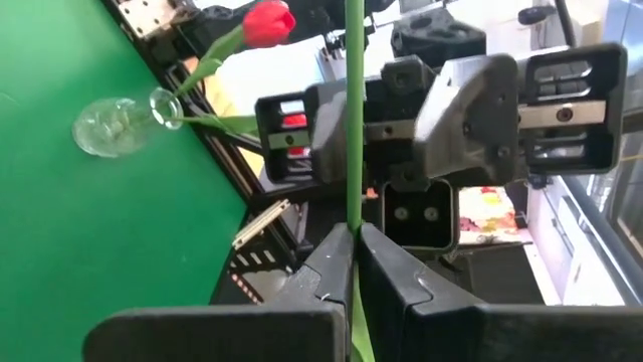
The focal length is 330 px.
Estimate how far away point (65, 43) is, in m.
0.42
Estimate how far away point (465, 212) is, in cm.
246.0
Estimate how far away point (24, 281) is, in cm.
33.6
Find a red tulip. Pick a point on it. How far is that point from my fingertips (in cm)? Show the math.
Where the fingertips would meet: pixel (355, 241), depth ≈ 11.0 cm
Red tulip: pixel (268, 20), depth ≈ 26.5 cm
Forward = object depth - fingertip depth = 26.5 - 11.0 = 15.5 cm
Right of the fingertips ≈ -5.6 cm
Down from the fingertips ≈ -15.3 cm
Distance = √(forward² + right² + down²) = √(15.5² + (-5.6)² + (-15.3)²) = 22.5 cm
